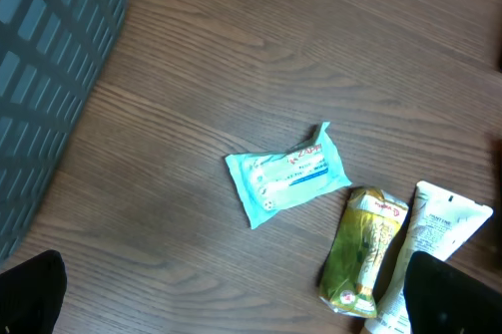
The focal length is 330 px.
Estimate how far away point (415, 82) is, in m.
0.404
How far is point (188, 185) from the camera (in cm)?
37.0
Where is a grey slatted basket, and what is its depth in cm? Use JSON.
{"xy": [14, 33], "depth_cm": 17.7}
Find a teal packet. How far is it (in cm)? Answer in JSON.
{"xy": [280, 179], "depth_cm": 34.9}
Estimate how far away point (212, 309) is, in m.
0.365
